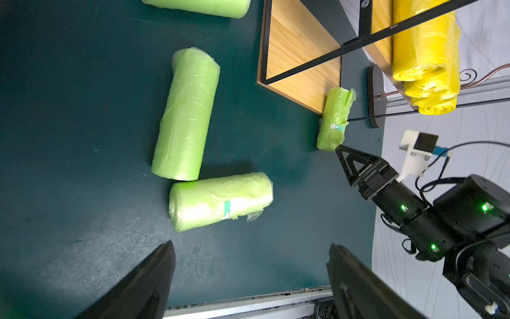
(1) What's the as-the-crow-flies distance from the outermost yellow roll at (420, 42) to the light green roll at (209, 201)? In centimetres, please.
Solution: 27.7 centimetres
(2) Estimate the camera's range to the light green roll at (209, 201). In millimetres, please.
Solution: 209 millimetres
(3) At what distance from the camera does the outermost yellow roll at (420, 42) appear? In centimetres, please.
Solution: 18.6 centimetres
